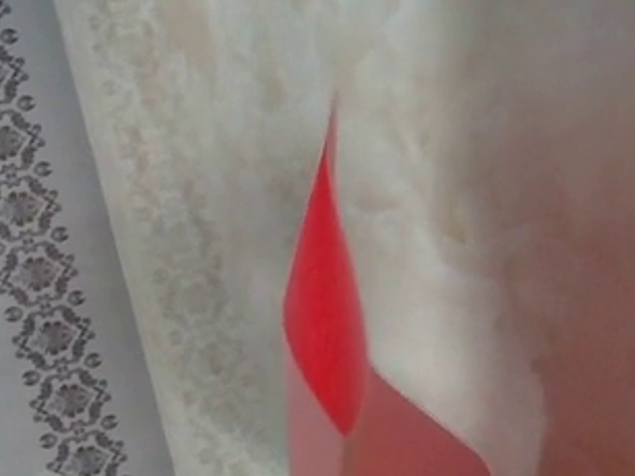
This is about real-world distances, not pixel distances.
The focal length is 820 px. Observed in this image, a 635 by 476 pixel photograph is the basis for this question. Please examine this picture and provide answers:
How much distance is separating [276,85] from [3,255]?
0.55m

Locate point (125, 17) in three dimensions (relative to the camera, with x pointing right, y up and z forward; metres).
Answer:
(-0.100, 0.114, 0.427)

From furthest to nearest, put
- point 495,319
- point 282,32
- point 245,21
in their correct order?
point 245,21
point 282,32
point 495,319

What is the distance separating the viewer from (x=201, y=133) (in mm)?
339

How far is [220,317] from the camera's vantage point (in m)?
0.39

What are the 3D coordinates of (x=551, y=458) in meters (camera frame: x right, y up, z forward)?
(0.045, -0.042, 0.154)

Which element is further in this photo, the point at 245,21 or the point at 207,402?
the point at 207,402

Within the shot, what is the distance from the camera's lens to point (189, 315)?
18.20 inches

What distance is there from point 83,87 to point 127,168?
14.1cm

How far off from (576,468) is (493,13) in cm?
8.2

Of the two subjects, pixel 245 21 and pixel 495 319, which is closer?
pixel 495 319

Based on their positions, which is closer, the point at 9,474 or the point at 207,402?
the point at 207,402

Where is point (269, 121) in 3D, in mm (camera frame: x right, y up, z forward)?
(-15, 36, 258)

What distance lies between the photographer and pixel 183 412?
1.903ft

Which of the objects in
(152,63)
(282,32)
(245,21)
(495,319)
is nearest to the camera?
(495,319)

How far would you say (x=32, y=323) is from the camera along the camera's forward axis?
723 millimetres

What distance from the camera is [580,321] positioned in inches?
5.38

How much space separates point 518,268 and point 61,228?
2.109 feet

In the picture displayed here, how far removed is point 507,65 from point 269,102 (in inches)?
4.90

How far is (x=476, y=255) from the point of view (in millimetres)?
162

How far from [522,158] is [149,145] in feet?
1.11

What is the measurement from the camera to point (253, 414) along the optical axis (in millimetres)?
379

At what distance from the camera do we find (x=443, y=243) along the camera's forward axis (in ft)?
0.57
